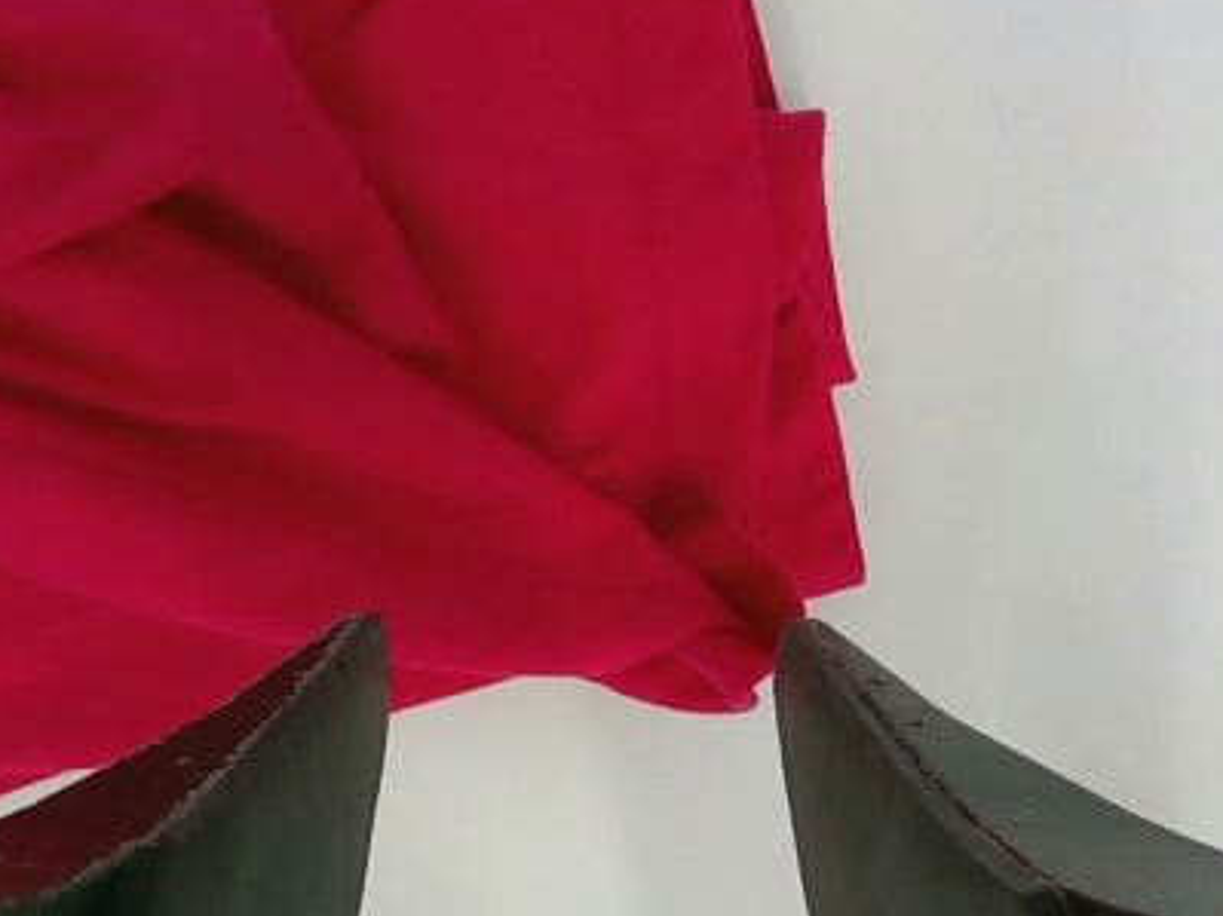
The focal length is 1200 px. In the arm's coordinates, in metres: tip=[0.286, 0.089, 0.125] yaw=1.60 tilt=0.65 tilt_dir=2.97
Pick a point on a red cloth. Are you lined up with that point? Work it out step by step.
Red cloth: at (179, 283)
Going straight down, the gripper lands at: (516, 475)
Gap right in the picture: about -0.062 m
Gap up in the picture: about 0.040 m
Picture right, in the arm's axes = (cos(yaw), sin(yaw)) = (cos(1.60), sin(1.60)) = (-0.029, 1.000)
Picture up, in the arm's axes = (-sin(yaw), cos(yaw)) = (-1.000, -0.029)
Move = gap right * picture right + gap up * picture up = -0.062 * (-0.029, 1.000) + 0.040 * (-1.000, -0.029) = (-0.038, -0.063) m
Target = tip + move = (0.286, 0.089) + (-0.038, -0.063) = (0.248, 0.026) m
Length of the move = sqrt((-0.038)^2 + (-0.063)^2) = 0.074 m
Lined up (within 0.02 m)? 0.074 >= 0.02, so no
